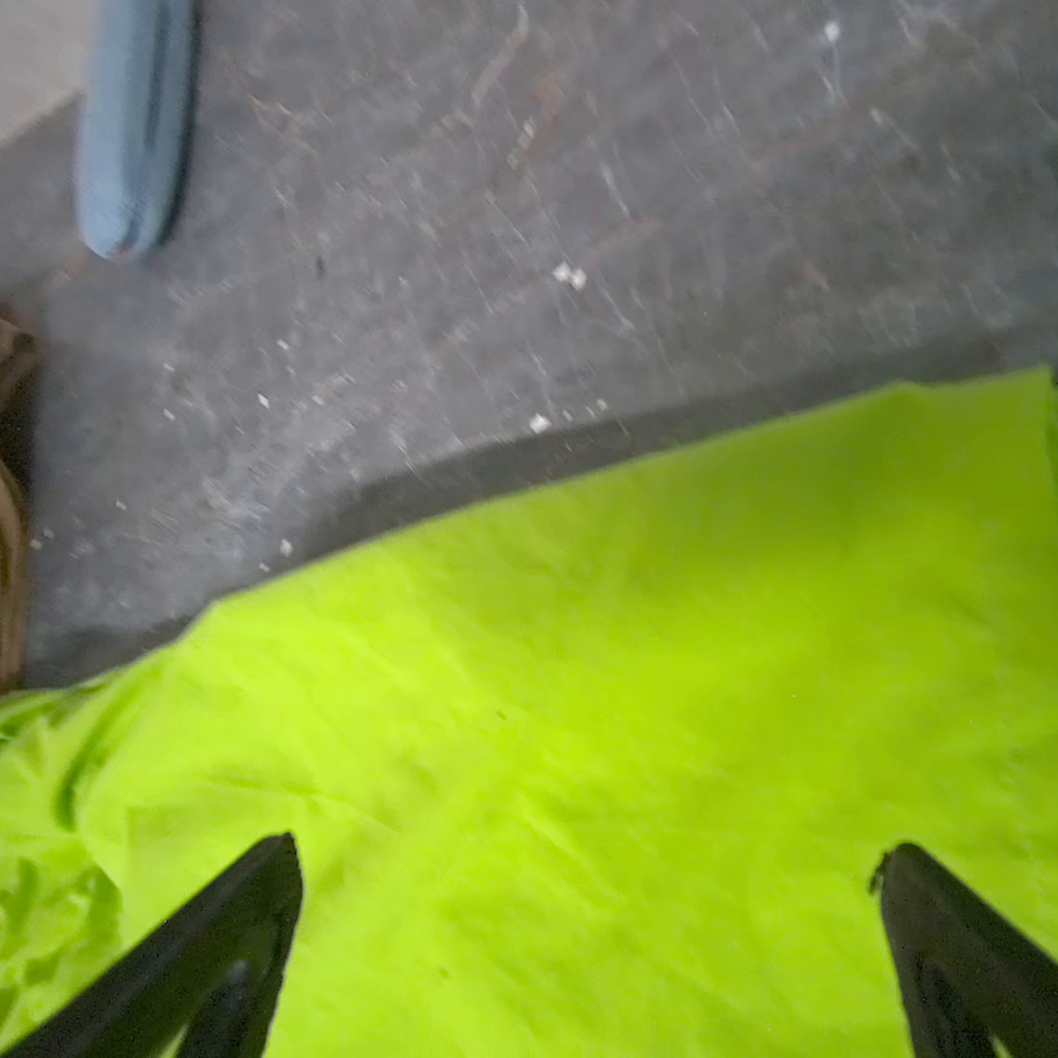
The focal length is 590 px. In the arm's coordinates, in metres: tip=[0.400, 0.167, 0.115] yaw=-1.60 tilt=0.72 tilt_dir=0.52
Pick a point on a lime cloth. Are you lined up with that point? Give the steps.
Lime cloth: at (595, 721)
Going straight down, the gripper lands at: (701, 756)
Offset right in the image ≈ -0.028 m
Offset up in the image ≈ 0.008 m
Image right, in the arm's axes = (cos(yaw), sin(yaw)) = (cos(-1.60), sin(-1.60)) = (-0.029, -1.000)
Image up, in the arm's axes = (-sin(yaw), cos(yaw)) = (1.000, -0.029)
Move = offset right * image right + offset up * image up = -0.028 * (-0.029, -1.000) + 0.008 * (1.000, -0.029) = (0.009, 0.028) m
Goal = tip + move = (0.400, 0.167) + (0.009, 0.028) = (0.409, 0.195) m
Distance to move = sqrt(0.009^2 + 0.028^2) = 0.029 m
Lined up (within 0.02 m)? 0.029 >= 0.02, so no
